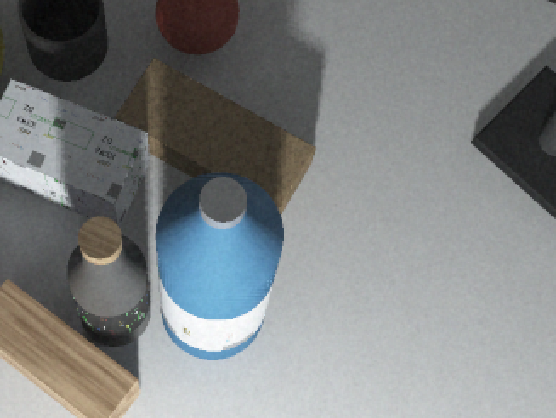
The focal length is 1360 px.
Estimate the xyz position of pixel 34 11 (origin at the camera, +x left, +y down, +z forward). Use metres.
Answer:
(0.216, -0.176, 1.191)

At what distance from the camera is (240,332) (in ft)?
3.474

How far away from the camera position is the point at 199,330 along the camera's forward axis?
1037 millimetres

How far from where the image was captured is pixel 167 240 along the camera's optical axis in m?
0.917

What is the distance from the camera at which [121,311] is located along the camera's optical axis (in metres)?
1.025

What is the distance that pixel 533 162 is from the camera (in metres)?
1.198

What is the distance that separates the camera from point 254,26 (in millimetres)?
1235

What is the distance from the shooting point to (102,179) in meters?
1.101

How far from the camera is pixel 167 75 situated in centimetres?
116.7

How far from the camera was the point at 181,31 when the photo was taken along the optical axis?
116.9cm
